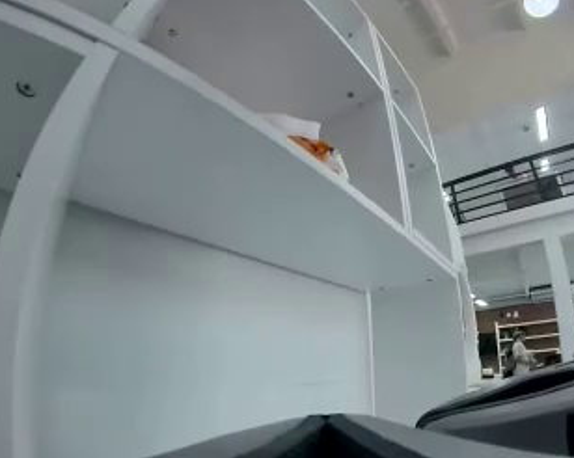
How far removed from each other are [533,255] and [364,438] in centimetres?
526.4

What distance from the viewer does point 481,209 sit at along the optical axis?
3.824m

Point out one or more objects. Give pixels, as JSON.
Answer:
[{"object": "pack", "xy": [310, 144]}]

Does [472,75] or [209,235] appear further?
[472,75]

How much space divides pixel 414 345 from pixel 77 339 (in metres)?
0.659

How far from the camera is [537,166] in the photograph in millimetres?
3380

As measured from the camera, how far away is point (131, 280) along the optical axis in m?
0.343

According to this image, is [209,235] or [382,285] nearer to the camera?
[209,235]

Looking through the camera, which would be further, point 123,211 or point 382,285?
point 382,285

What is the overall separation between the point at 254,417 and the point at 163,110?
1.431 ft

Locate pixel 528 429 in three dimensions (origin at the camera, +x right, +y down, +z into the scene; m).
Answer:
(0.087, 0.070, 0.064)

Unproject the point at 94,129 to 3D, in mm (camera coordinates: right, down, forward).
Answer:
(-159, -86, 213)

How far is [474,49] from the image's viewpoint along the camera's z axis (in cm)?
427.3

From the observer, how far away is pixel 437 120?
4.916 m

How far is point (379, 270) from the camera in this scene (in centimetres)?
54.9

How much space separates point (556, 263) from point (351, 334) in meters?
3.771

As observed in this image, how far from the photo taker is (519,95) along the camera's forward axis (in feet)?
13.020

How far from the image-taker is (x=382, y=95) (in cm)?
53.1
